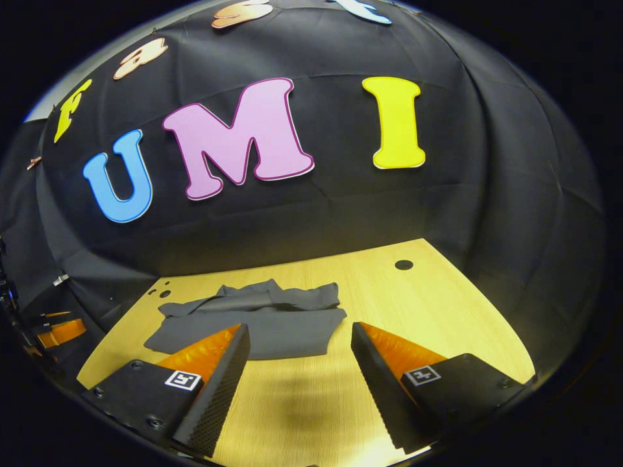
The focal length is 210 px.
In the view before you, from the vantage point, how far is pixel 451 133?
18.00 inches

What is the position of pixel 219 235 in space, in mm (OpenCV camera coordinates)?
(-283, 7, 596)

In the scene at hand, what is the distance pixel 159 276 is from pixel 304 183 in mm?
721

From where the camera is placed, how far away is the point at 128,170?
41.6 cm

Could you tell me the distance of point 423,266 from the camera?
0.509 m

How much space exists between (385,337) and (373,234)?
1.820ft

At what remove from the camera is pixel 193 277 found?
69.2cm

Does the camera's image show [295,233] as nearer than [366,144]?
No

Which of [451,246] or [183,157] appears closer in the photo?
[183,157]

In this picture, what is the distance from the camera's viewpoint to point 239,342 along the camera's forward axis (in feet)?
0.376

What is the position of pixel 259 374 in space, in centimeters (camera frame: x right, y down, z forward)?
(-8.6, 28.7, 28.4)

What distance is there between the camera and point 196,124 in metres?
0.397

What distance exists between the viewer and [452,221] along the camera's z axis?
607mm

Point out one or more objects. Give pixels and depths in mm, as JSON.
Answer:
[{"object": "garment", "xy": [259, 321], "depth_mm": 395}]

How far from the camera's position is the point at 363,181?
0.537 metres

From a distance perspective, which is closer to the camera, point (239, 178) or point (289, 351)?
point (289, 351)

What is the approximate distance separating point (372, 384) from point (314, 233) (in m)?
0.548

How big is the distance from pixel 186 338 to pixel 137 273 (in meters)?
0.498
